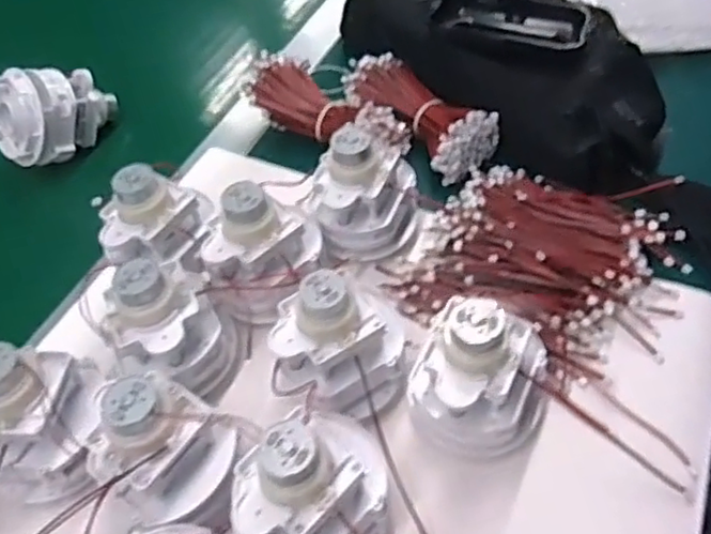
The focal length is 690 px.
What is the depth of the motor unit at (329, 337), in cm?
35.6
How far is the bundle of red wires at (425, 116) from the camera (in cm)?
50.5
